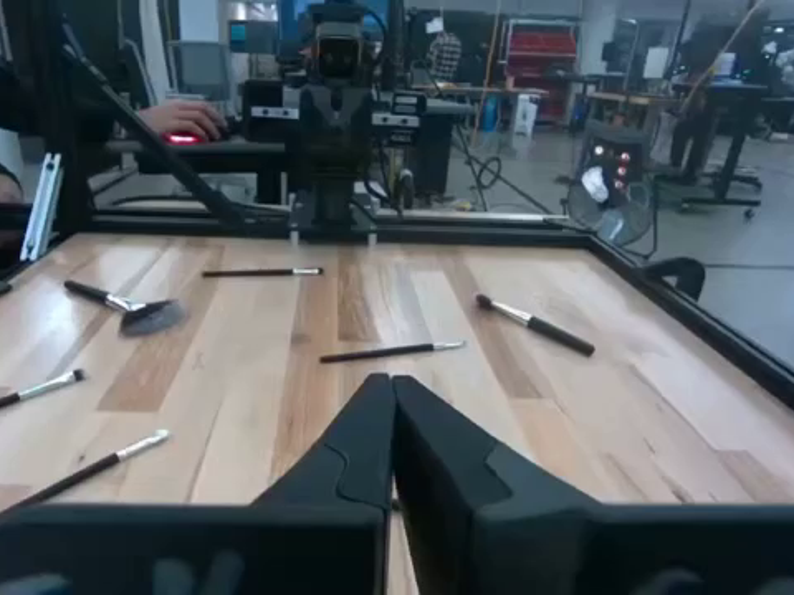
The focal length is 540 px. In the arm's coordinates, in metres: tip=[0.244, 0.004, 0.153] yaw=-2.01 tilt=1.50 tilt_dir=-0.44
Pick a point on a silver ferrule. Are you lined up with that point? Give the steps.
Silver ferrule: pixel (148, 443)
Where the gripper would land, going straight down: below the image
Offset right in the image ≈ -0.125 m
Offset up in the image ≈ 0.195 m
Image right, in the arm's axes = (cos(yaw), sin(yaw)) = (cos(-2.01), sin(-2.01)) = (-0.425, -0.905)
Image up, in the arm's axes = (-sin(yaw), cos(yaw)) = (0.905, -0.425)
Move = offset right × image right + offset up × image up = -0.125 × (-0.425, -0.905) + 0.195 × (0.905, -0.425) = (0.230, 0.030) m
New position = tip + move = (0.244, 0.004) + (0.230, 0.030) = (0.474, 0.034) m
Distance to move = √(0.230² + 0.030²) = 0.232 m
Lined up (within 0.02 m)? 0.232 ≥ 0.02, so no
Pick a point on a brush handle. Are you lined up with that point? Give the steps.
Brush handle: pixel (4, 402)
Where the gripper would land, going straight down: below the image
Offset right in the image ≈ -0.241 m
Offset up in the image ≈ 0.230 m
Image right, in the arm's axes = (cos(yaw), sin(yaw)) = (cos(-2.01), sin(-2.01)) = (-0.425, -0.905)
Image up, in the arm's axes = (-sin(yaw), cos(yaw)) = (0.905, -0.425)
Move = offset right × image right + offset up × image up = -0.241 × (-0.425, -0.905) + 0.230 × (0.905, -0.425) = (0.311, 0.120) m
New position = tip + move = (0.244, 0.004) + (0.311, 0.120) = (0.555, 0.124) m
Distance to move = √(0.311² + 0.120²) = 0.333 m
Lined up (within 0.02 m)? 0.333 ≥ 0.02, so no
